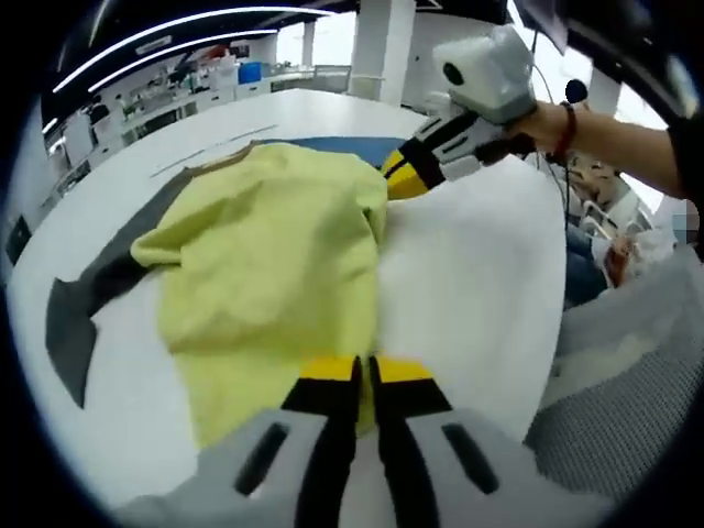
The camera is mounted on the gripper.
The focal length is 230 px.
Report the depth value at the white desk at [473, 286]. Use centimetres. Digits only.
17.3
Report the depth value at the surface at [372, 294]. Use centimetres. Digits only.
15.1
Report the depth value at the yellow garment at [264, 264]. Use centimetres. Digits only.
14.2
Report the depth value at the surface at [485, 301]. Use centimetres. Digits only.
16.3
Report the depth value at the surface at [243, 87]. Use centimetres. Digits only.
156.5
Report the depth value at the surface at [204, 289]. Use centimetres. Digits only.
13.5
